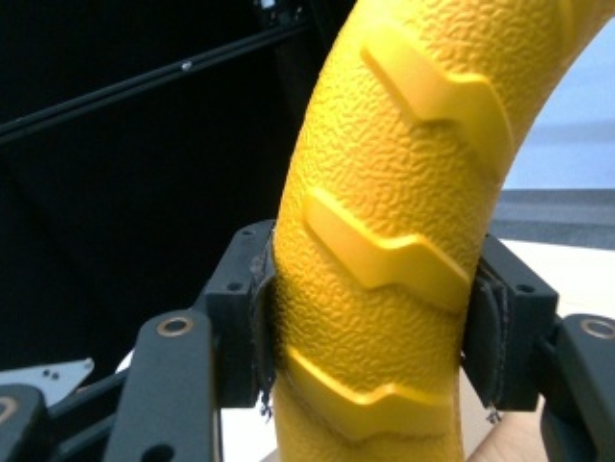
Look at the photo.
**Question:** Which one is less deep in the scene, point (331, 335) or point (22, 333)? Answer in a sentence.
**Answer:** Point (331, 335) is the nearer one.

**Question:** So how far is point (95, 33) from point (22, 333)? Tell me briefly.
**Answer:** Somewhere around 82.1 centimetres.

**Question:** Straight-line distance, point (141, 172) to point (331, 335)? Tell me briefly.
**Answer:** Roughly 128.0 centimetres.

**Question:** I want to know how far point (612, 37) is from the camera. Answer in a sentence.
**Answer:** Its depth is about 126.4 centimetres.

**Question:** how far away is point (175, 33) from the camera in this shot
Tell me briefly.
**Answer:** About 125.0 centimetres from the camera.

